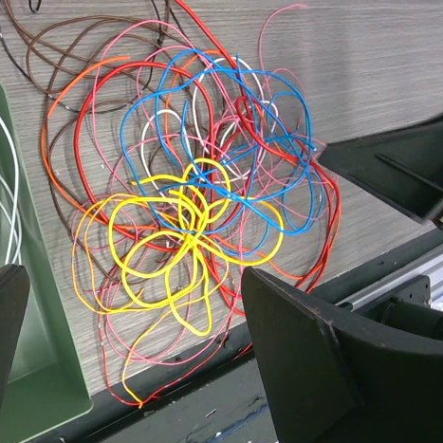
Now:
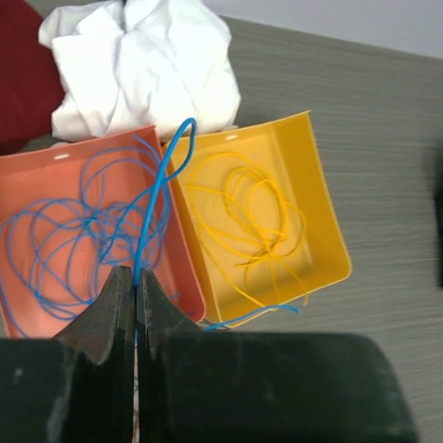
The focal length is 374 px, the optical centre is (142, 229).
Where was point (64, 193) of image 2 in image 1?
out of view
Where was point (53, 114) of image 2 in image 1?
out of view
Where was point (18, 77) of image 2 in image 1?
out of view
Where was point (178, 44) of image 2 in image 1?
out of view
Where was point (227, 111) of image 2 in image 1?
out of view
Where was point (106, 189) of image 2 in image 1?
out of view
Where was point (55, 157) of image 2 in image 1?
out of view
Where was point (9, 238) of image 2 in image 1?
out of view
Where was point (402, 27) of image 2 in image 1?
out of view
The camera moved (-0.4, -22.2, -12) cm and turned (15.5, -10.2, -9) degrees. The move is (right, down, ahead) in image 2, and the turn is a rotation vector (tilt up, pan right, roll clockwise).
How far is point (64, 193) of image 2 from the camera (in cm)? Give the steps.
Match in image 1: out of view, so can't triangulate
Depth by eye ≈ 39.1 cm
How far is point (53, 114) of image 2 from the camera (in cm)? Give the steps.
Match in image 1: out of view, so can't triangulate
Depth by eye ≈ 36.0 cm
